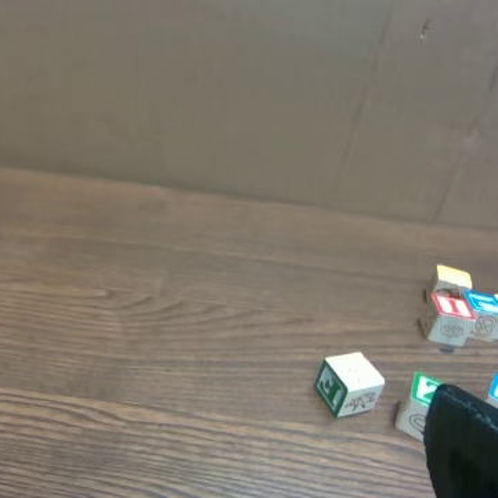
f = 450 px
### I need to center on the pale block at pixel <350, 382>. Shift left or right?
Hmm, right.

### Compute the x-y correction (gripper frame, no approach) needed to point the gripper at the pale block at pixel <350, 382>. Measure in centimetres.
Shift 11.0 cm right and 13.7 cm down.

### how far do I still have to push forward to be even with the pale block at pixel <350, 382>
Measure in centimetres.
About 15.7 cm, forward only.

